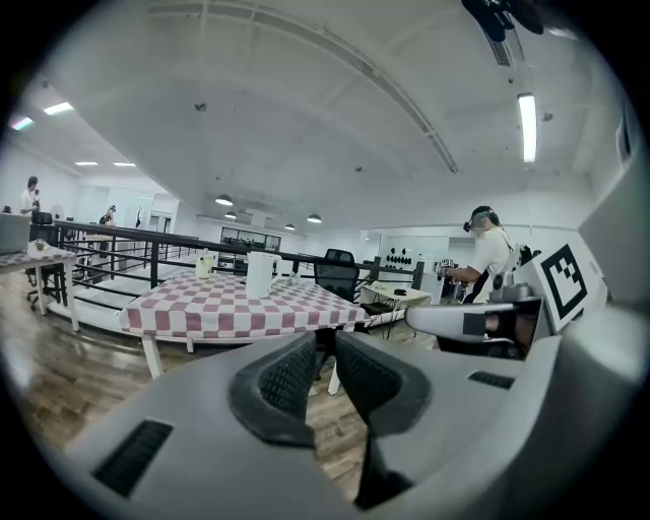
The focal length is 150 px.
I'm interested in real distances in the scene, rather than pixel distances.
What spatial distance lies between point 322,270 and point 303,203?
530.8 centimetres

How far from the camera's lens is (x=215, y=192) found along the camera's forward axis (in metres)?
5.204

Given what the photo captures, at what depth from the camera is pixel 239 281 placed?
105.9 centimetres

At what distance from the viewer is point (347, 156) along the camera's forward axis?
333.4 cm

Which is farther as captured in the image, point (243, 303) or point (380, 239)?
point (380, 239)

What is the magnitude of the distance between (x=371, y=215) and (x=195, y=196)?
6217 mm

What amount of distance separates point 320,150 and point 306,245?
15.851 feet

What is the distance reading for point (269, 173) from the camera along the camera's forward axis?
14.047 ft

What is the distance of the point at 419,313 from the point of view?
0.121 meters

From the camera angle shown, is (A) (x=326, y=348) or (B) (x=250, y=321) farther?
(A) (x=326, y=348)

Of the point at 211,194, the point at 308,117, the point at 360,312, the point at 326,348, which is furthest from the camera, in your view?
the point at 211,194

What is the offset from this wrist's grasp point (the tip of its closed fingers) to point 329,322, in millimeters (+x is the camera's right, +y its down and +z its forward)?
(14, 301, 707)

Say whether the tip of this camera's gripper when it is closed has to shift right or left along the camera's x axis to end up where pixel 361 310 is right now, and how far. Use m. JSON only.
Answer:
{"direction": "right", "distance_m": 0.218}

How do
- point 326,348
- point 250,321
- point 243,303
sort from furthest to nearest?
point 326,348 > point 243,303 > point 250,321

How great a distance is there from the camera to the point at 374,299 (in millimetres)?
2022

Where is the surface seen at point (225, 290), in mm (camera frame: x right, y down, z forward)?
(-587, 189, 803)

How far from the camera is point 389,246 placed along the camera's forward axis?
5765 millimetres

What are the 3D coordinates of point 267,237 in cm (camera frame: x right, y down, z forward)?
(-277.3, -104.5, 703.8)

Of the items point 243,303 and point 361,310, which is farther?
point 361,310

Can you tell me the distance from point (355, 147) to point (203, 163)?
4367 millimetres

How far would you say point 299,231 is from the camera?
7.343 metres

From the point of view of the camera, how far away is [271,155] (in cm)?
349.9

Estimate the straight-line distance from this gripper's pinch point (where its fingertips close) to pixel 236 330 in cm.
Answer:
65.7

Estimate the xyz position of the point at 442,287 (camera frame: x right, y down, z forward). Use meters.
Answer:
(3.731, 0.930, 4.185)

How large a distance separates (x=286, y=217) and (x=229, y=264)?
3.678 meters

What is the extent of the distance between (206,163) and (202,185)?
4.305ft

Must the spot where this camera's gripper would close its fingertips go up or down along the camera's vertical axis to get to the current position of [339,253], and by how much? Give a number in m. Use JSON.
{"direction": "up", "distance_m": 0.114}
